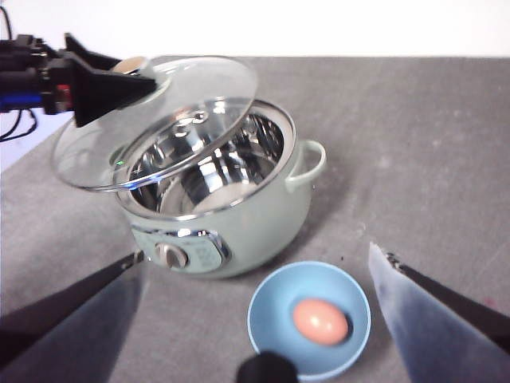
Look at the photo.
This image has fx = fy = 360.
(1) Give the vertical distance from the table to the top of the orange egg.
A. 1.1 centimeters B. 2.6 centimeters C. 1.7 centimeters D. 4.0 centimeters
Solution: D.
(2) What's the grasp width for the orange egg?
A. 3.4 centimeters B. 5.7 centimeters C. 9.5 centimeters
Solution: B.
